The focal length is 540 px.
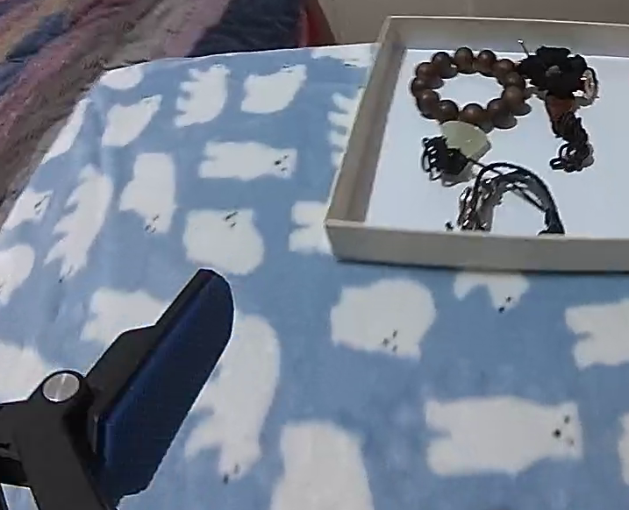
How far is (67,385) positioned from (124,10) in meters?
1.312

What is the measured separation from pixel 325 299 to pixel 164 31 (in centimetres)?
93.0

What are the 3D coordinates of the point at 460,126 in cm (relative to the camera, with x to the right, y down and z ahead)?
(10.3, -9.1, 36.7)

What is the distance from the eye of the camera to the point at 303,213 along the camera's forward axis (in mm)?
363

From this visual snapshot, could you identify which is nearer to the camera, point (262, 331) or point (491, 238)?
point (491, 238)

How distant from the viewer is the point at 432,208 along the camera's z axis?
0.344 m

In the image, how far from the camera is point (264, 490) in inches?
10.14

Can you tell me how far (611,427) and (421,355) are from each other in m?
0.107

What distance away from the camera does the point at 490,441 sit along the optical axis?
0.249m

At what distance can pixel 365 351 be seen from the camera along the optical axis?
0.295m

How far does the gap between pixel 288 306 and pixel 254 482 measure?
0.108 metres

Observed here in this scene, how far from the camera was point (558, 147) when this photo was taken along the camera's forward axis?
0.354 meters

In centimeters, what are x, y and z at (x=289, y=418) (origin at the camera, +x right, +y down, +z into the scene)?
(-1.6, 8.7, 27.9)

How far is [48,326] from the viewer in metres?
0.341

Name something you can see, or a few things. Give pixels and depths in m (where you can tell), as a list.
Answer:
- black hair tie [557, 67]
- black cord bracelet [509, 195]
- pale green pendant [465, 141]: 0.361 m
- dark braided cord [571, 145]
- brown bead bracelet [468, 86]
- white tray [355, 170]: 0.362 m

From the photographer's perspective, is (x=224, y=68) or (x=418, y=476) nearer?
(x=418, y=476)

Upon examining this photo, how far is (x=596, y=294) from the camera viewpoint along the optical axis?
0.282 m
